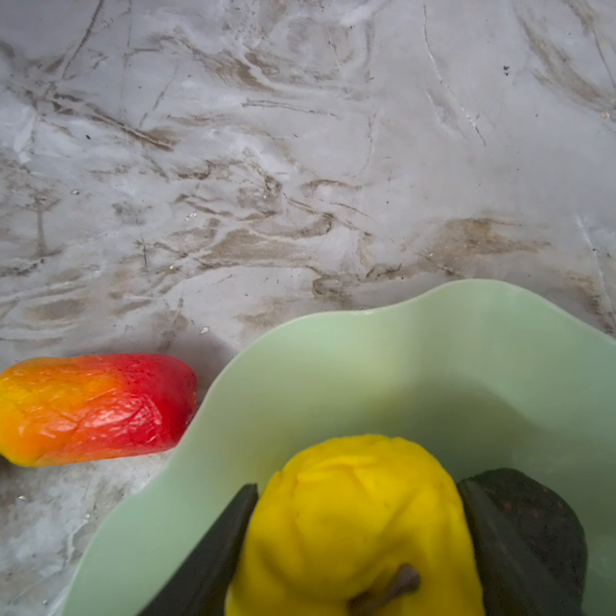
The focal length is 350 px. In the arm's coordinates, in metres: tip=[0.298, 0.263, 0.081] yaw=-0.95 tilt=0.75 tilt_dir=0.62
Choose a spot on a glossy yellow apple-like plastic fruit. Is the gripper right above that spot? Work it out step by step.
Glossy yellow apple-like plastic fruit: pixel (355, 533)
Where the gripper would land: (355, 501)
Gap right in the picture ≈ -0.001 m
Gap up in the picture ≈ -0.001 m
Picture right, in the arm's axes = (cos(yaw), sin(yaw)) = (cos(-0.95), sin(-0.95)) = (0.582, -0.813)
Picture up, in the arm's axes = (-sin(yaw), cos(yaw)) = (0.813, 0.582)
Move = gap right × picture right + gap up × picture up = -0.001 × (0.582, -0.813) + (-0.001) × (0.813, 0.582) = (-0.001, 0.000) m
Goal = tip + move = (0.298, 0.263) + (-0.001, 0.000) = (0.297, 0.263) m
Distance to move = √((-0.001)² + 0.000²) = 0.001 m
Lined up (within 0.02 m)? 0.001 < 0.02, so yes
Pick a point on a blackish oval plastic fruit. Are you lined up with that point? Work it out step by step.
Blackish oval plastic fruit: pixel (536, 512)
Where the gripper would land: (355, 501)
Gap right in the picture ≈ 0.059 m
Gap up in the picture ≈ -0.008 m
Picture right, in the arm's axes = (cos(yaw), sin(yaw)) = (cos(-0.95), sin(-0.95)) = (0.582, -0.813)
Picture up, in the arm's axes = (-sin(yaw), cos(yaw)) = (0.813, 0.582)
Move = gap right × picture right + gap up × picture up = 0.059 × (0.582, -0.813) + (-0.008) × (0.813, 0.582) = (0.028, -0.053) m
Goal = tip + move = (0.298, 0.263) + (0.028, -0.053) = (0.326, 0.210) m
Distance to move = √(0.028² + (-0.053)²) = 0.060 m
Lined up (within 0.02 m)? 0.060 ≥ 0.02, so no
